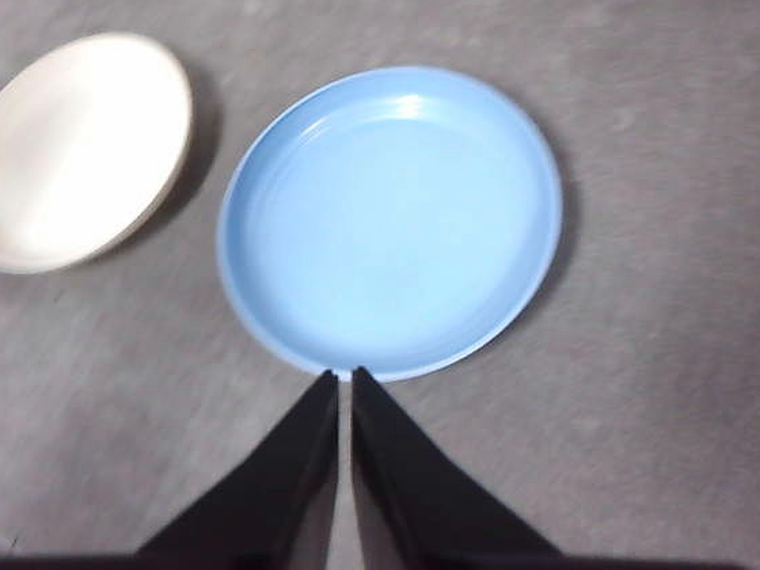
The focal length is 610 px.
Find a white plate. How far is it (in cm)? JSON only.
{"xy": [72, 151], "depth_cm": 47.7}
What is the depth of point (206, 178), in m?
0.434
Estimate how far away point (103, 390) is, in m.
0.389
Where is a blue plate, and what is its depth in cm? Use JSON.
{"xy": [391, 217], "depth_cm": 37.2}
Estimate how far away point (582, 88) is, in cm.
37.4
